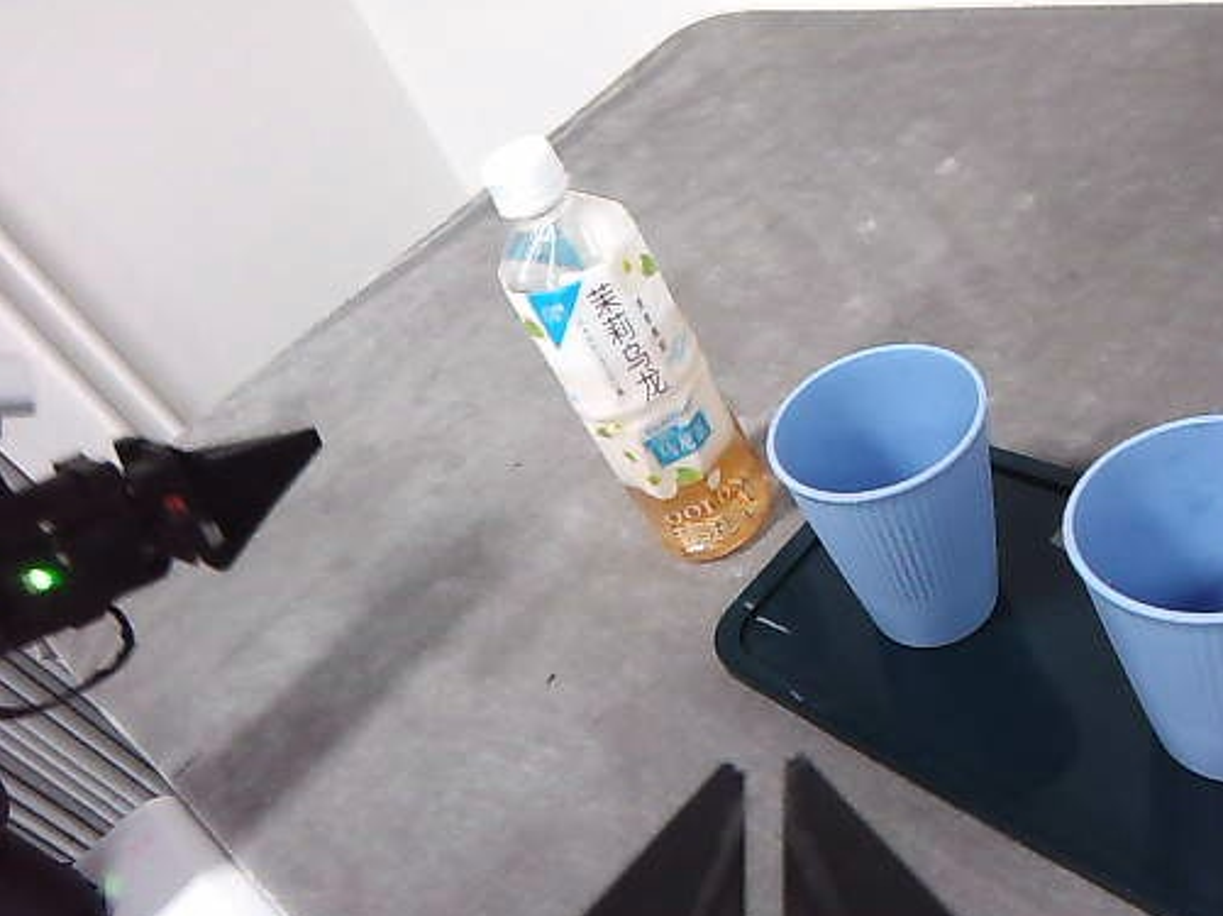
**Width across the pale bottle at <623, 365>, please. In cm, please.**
5.9 centimetres or so.

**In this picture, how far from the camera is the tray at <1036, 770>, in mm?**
That's 402 millimetres.

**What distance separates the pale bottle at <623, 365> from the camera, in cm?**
The depth is 44.5 centimetres.

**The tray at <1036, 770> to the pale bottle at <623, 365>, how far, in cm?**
Roughly 22.4 centimetres.

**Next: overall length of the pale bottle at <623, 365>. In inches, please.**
Roughly 8.3 inches at its longest.

